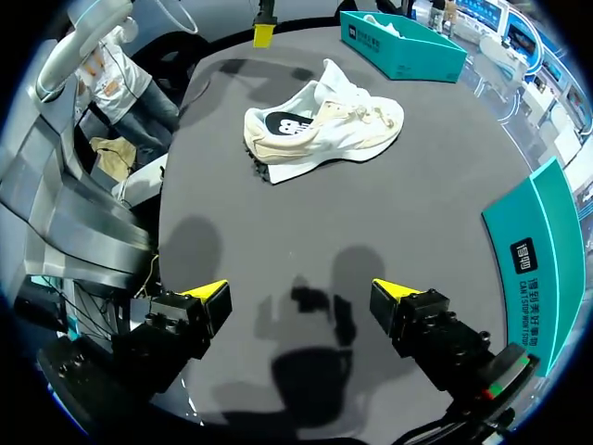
From the lens, pixel x=147, y=197 is about 649 millimeters away.
A string stretched from pixel x=311, y=247 to pixel x=204, y=115 would measure 445 millimeters.
Comparing how far pixel x=214, y=190 and pixel x=311, y=247 are from the camera, the farther is pixel x=214, y=190.
The distance from the camera to pixel x=445, y=138 exceeds that to pixel x=332, y=308 by 75 millimeters.
Pixel x=214, y=190 and pixel x=221, y=328 are 240 millimeters apart.
The camera is separated from pixel x=204, y=115 by 434 millimeters.
The camera depth at pixel x=221, y=328 is 245 millimeters.
